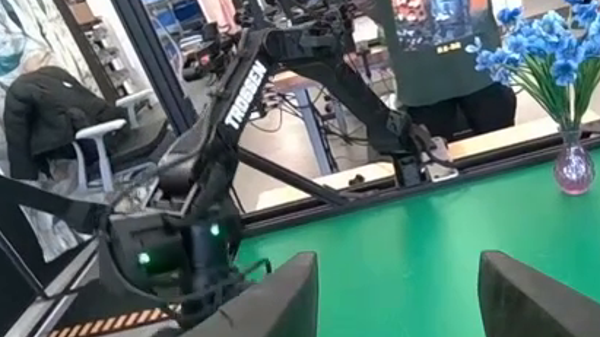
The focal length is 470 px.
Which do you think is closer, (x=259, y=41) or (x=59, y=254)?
(x=259, y=41)

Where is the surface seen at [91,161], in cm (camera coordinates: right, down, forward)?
(-114.0, -3.6, 275.9)

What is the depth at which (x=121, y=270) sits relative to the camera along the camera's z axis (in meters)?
0.512

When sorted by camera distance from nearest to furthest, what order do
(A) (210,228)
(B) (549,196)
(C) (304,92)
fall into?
(A) (210,228)
(B) (549,196)
(C) (304,92)

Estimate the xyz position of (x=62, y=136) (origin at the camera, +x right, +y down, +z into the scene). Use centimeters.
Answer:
(-121.5, -16.1, 260.0)

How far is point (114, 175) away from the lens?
2.773m

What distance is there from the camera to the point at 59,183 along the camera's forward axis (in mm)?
2786

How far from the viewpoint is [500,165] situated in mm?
840

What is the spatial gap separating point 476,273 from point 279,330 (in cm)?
63.0

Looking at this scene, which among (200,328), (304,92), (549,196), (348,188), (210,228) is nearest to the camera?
(200,328)

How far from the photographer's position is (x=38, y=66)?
119.84 inches

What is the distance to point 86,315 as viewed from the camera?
2483 millimetres

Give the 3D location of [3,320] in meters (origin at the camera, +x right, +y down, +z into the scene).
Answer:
(-1.495, 0.776, 2.539)

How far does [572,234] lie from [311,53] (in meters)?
0.446

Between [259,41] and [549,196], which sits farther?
[549,196]

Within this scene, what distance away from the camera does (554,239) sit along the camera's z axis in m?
0.636

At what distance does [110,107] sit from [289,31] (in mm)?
2466

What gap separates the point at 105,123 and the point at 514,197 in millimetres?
2343

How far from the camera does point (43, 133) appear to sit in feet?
8.593

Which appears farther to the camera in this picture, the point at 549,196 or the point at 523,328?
the point at 549,196

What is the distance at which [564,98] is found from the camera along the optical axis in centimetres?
64.2

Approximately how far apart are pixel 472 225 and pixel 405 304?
0.194 m

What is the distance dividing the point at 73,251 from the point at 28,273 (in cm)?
37.1
